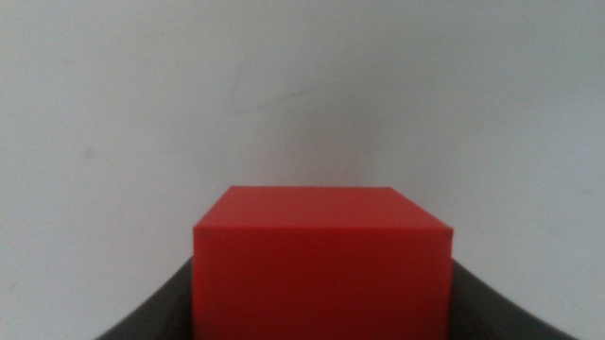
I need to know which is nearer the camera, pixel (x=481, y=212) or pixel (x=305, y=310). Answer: pixel (x=305, y=310)
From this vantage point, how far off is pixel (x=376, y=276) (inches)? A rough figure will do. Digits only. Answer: 3
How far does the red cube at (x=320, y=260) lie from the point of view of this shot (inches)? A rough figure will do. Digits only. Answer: 3
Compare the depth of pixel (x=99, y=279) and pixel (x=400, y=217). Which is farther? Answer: pixel (x=99, y=279)
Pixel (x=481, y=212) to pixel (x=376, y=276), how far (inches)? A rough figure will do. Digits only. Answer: 4
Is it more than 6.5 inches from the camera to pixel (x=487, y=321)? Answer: no
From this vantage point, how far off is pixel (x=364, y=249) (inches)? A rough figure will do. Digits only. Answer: 3
